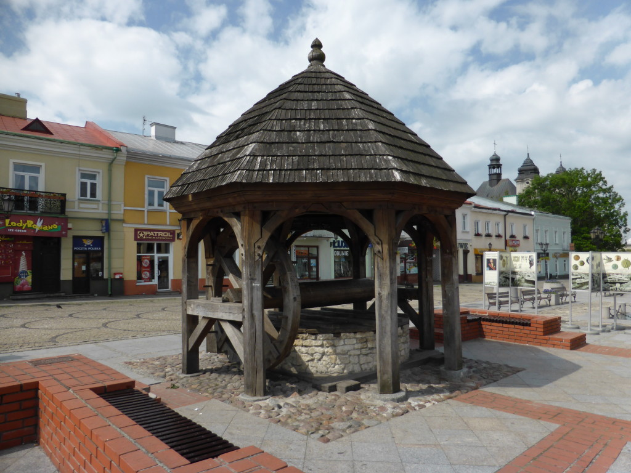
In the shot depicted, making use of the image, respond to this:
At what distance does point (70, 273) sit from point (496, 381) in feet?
65.2

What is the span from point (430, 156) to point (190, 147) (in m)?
24.5

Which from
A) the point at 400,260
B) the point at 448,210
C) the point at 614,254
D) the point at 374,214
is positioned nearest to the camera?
the point at 374,214

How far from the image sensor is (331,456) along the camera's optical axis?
3893 mm

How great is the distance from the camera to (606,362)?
7570mm

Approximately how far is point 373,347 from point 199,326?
2460 millimetres

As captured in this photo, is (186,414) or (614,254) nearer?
(186,414)

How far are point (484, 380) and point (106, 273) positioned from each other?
1971 centimetres

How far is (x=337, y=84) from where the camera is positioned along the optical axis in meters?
6.77

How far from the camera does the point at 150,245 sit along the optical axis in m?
23.7

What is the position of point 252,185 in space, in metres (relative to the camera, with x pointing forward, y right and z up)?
(5.34, -0.73, 0.59)

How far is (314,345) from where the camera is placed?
637cm

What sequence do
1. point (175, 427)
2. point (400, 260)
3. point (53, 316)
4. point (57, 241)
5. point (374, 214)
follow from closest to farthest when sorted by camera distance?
1. point (175, 427)
2. point (374, 214)
3. point (53, 316)
4. point (57, 241)
5. point (400, 260)

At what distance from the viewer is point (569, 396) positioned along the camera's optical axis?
5.64 metres

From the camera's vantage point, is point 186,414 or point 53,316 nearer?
point 186,414

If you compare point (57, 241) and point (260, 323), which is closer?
point (260, 323)

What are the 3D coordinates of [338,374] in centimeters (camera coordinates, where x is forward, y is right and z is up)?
(632, 32, -189)

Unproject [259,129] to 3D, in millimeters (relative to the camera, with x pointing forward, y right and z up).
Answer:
(6059, -738, 1407)

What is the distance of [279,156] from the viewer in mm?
5590

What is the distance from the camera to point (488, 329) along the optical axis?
9695 mm

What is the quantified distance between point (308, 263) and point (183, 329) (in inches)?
963

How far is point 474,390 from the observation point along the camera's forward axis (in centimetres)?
589

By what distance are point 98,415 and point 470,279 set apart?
36179 mm
